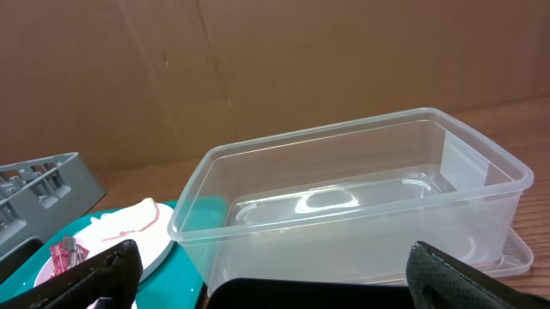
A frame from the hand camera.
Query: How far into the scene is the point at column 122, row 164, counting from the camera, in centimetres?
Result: 69.7 cm
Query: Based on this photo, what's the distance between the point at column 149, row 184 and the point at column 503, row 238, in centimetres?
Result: 59.3 cm
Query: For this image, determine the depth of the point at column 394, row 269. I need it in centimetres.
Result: 26.6 cm
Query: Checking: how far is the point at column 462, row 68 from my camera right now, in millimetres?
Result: 542 mm
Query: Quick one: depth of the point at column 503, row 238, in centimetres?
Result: 24.4 cm
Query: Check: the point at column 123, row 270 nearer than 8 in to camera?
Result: Yes
